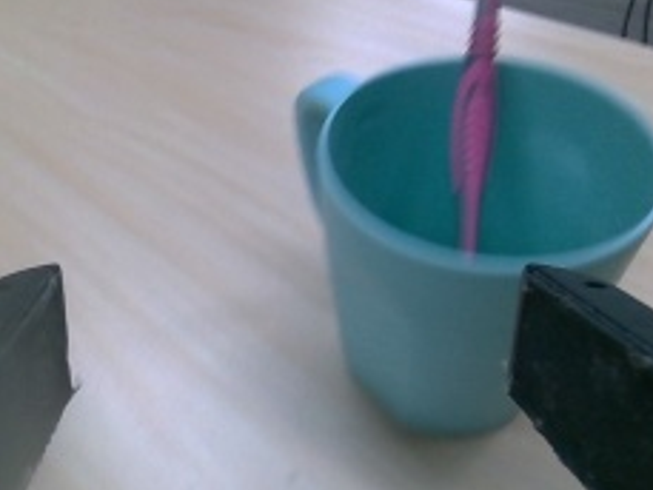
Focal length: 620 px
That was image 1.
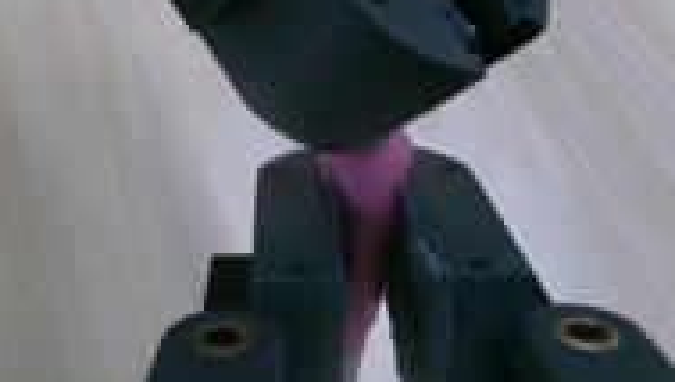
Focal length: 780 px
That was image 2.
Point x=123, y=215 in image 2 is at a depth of 24.4 cm.
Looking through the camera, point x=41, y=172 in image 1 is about 32.4 cm away.
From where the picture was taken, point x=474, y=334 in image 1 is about 16.4 cm away.
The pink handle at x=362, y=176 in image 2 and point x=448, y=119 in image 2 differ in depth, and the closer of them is the pink handle at x=362, y=176 in image 2.
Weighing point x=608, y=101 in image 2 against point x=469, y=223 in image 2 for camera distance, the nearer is point x=469, y=223 in image 2.
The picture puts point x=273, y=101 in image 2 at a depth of 8.0 cm.
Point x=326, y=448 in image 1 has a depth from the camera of 21.8 cm.
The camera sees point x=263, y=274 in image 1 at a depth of 27.2 cm.
